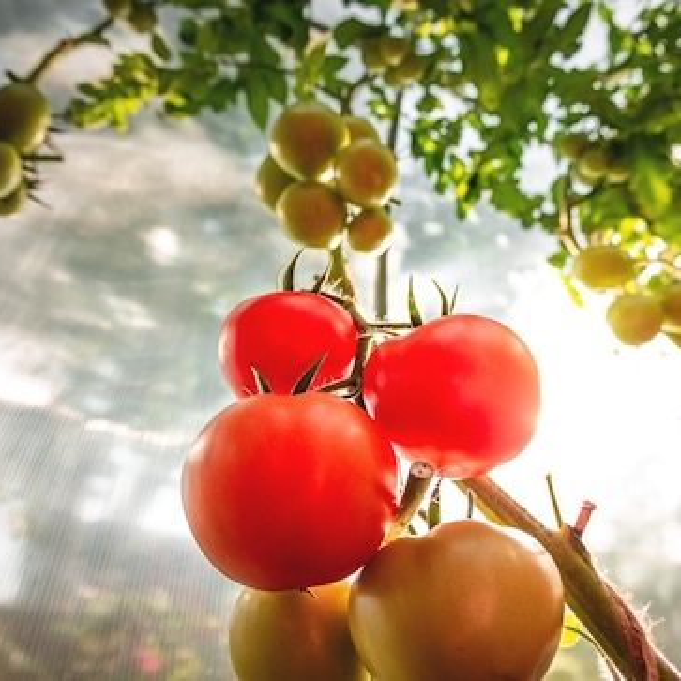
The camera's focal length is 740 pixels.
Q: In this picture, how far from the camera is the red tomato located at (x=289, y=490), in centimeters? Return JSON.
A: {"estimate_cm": 22.3}
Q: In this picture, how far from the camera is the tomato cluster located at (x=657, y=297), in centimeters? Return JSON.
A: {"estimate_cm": 56.5}
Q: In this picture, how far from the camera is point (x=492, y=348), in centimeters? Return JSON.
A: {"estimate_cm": 25.1}
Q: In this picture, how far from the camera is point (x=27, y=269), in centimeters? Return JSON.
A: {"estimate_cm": 58.5}
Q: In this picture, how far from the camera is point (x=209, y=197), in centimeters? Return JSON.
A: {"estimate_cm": 69.0}
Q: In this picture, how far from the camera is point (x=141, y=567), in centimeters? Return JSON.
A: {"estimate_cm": 48.4}
